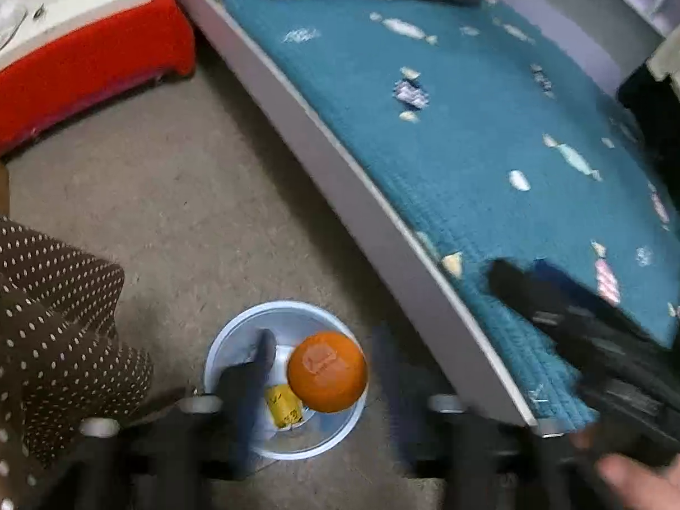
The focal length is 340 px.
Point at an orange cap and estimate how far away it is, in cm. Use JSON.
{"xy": [327, 371], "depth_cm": 10.0}
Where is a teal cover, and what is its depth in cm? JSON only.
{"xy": [515, 147], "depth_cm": 55.1}
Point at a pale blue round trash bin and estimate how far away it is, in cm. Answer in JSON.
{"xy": [219, 358], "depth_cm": 49.4}
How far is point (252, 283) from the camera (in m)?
0.801
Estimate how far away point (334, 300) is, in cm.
81.5
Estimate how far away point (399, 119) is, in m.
0.520
